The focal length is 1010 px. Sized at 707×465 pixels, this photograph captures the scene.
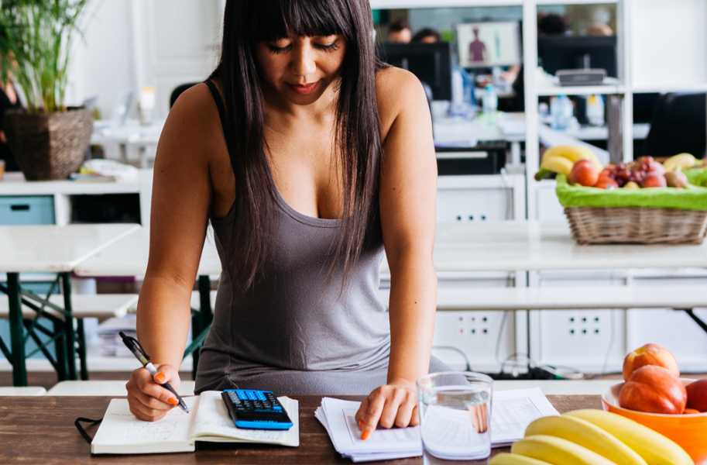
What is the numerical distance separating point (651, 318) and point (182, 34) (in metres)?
4.82

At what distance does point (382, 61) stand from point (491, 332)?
7.26 ft

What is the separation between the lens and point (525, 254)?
7.77ft

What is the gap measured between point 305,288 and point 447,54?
263cm

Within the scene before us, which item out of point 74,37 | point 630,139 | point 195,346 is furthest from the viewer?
point 74,37

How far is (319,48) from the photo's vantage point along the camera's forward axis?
1.41m

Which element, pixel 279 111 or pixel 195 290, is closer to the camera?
pixel 279 111

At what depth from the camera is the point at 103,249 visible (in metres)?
2.57

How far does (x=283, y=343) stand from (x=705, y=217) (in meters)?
1.26

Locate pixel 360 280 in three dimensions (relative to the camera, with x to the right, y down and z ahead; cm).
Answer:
(1, 8, 159)

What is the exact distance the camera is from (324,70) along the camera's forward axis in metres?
1.43

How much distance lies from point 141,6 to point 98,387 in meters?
5.51

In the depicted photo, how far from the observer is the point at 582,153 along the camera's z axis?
260 centimetres

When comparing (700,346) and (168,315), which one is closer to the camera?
(168,315)

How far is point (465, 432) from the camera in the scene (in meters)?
1.02

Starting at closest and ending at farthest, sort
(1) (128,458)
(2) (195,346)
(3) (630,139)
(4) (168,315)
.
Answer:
1. (1) (128,458)
2. (4) (168,315)
3. (2) (195,346)
4. (3) (630,139)

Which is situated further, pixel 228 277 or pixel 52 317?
pixel 52 317

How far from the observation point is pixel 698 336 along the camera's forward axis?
3672 millimetres

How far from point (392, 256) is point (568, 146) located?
1.24 metres

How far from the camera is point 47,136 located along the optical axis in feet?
11.6

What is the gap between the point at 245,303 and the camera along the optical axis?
1570mm

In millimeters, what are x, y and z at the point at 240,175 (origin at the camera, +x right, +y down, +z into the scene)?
(-170, -86, 1517)

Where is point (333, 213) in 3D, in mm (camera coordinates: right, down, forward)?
(-32, -30, 1585)
